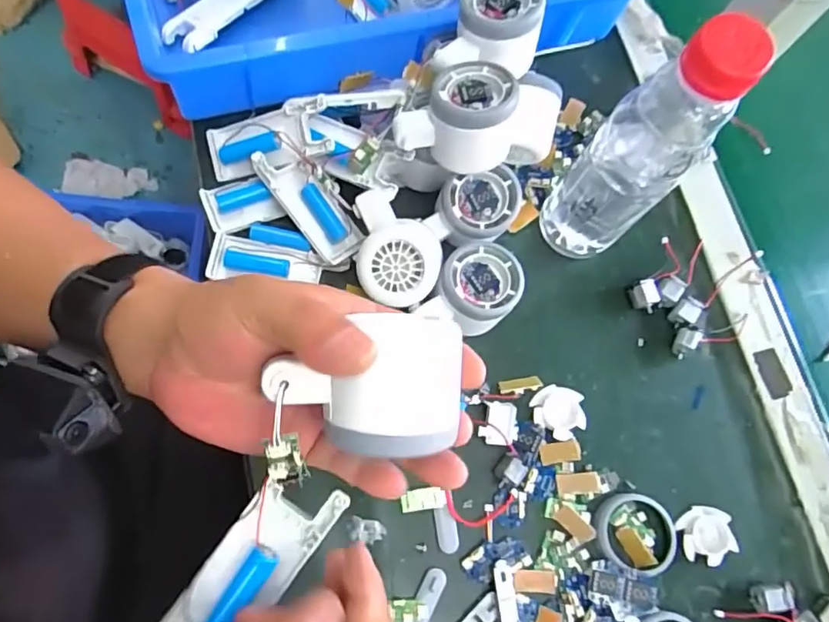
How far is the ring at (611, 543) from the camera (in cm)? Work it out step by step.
Opposite edges: (634, 492), (634, 577)
Physical size ≈ 6.2 cm
Size in pixels = 577 − 492 = 85 px
Focal length ≈ 560 px
Distance = focal length × physical size / size in pixels = 560 × 6.2 / 85 = 40.8 cm
